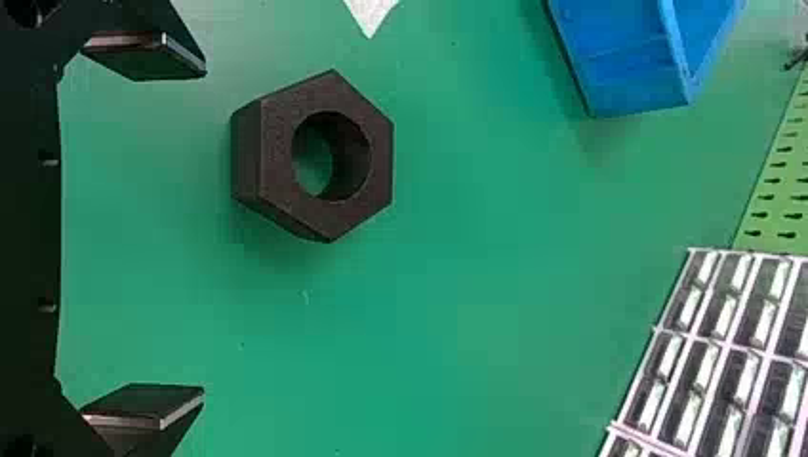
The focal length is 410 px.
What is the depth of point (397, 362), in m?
0.335
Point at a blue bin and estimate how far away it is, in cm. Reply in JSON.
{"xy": [643, 44], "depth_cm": 38.0}
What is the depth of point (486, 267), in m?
0.391
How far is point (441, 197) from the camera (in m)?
0.349
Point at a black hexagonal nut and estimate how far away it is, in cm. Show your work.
Pixel: (321, 103)
Edge pixels: (233, 156), (391, 156)
Size in pixels = 391 − 233 = 158 px
Physical size ≈ 9.2 cm
Depth = focal length × physical size / size in pixels = 410 × 9.2 / 158 = 23.9 cm
